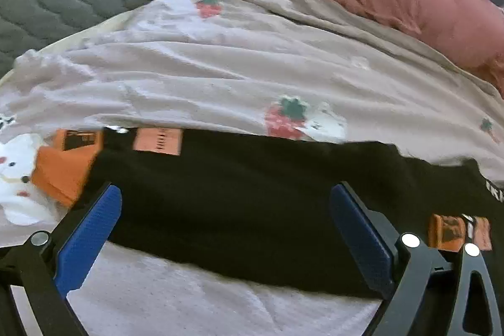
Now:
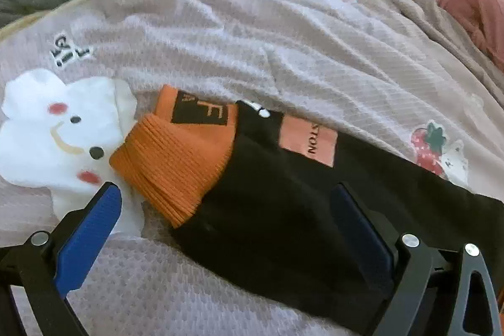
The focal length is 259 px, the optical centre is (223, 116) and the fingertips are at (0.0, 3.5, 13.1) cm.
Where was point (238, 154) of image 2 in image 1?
[98, 159]
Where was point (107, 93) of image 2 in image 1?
[29, 144]
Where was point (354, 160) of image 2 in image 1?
[201, 146]
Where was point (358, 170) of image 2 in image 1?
[205, 153]
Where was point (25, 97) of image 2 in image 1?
out of view
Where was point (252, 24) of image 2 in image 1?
[117, 69]
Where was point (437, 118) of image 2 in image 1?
[292, 92]
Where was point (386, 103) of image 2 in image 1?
[231, 95]
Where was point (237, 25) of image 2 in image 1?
[107, 73]
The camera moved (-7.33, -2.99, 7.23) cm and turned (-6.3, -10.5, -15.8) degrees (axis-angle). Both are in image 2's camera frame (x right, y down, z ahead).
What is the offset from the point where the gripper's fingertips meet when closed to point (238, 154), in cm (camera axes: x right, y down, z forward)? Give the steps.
Same point in image 1: (98, 159)
Lens distortion: too large to triangulate
Estimated depth ≈ 13.0 cm
Right of the camera = (x - centre x) * depth / focal length = (238 - 223) * 13.0 / 259 = 0.8 cm
Down from the camera = (y - centre y) * depth / focal length = (154 - 116) * 13.0 / 259 = 1.9 cm
Offset = (right, down, depth) - fingertips = (0.8, 1.9, 13.0) - (0.0, 3.5, 13.1) = (0.8, -1.6, -0.1) cm
Is that point where the fingertips would close? maybe
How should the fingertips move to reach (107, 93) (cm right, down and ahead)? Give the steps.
Same point in image 1: (29, 144)
Lens distortion: too large to triangulate
Estimated depth ≈ 16.3 cm
Right of the camera ≈ -7.9 cm
Down from the camera ≈ -1.5 cm
Offset = (right, down, depth) - fingertips = (-7.9, -1.5, 16.3) - (0.0, 3.5, 13.1) = (-7.9, -5.0, 3.2) cm
Is that point where the fingertips would close? no
